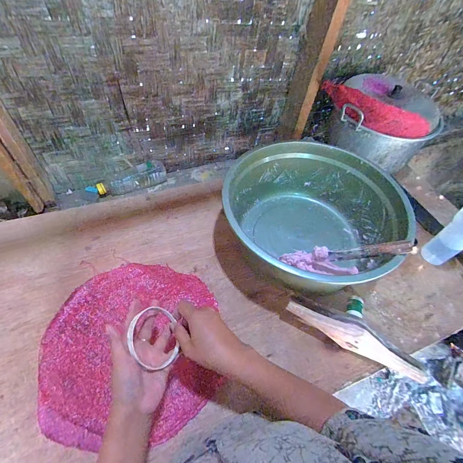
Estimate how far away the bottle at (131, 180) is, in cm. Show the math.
Edges: (107, 189), (165, 169)
Physical size ≈ 20.5 cm
Size in the image = √((165 − 107)² + (189 − 169)²) = 61 px
Focal length ≈ 270 px
Distance from the camera = focal length × physical size / size in the image = 270 × 20.5 / 61 = 90.7 cm
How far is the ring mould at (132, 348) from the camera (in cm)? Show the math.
Edges: (152, 305), (152, 371)
Physical size ≈ 10.1 cm
Size in the image = 371 − 305 = 66 px
Distance from the camera = focal length × physical size / size in the image = 270 × 10.1 / 66 = 41.3 cm
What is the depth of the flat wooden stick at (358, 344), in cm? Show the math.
Edges: (287, 304), (429, 376)
Physical size ≈ 32.4 cm
Size in the image = √((429 − 287)² + (376 − 304)²) = 159 px
Distance from the camera = focal length × physical size / size in the image = 270 × 32.4 / 159 = 55.0 cm
